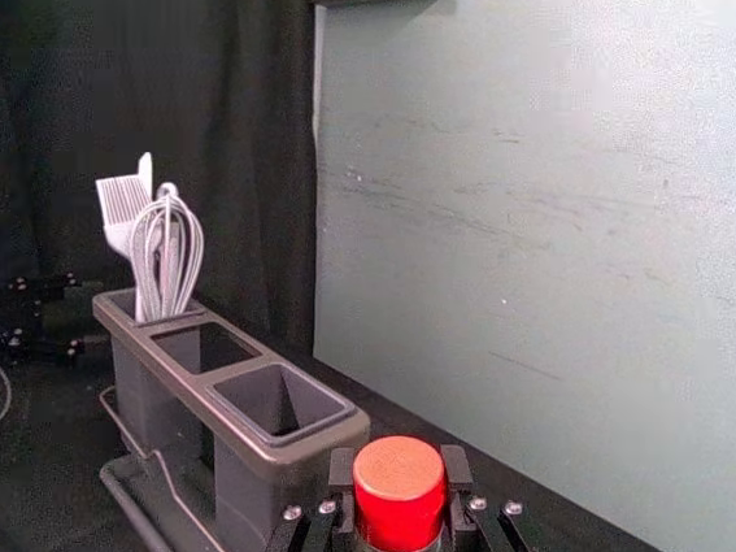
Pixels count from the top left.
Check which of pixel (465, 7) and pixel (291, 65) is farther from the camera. Pixel (291, 65)
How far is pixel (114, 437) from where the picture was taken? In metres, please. 0.461 meters
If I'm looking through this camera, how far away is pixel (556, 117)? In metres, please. 0.675 meters
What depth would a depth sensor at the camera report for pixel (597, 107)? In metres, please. 0.638 meters
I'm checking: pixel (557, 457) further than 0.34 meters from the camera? Yes
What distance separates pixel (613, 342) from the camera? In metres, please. 0.679 meters
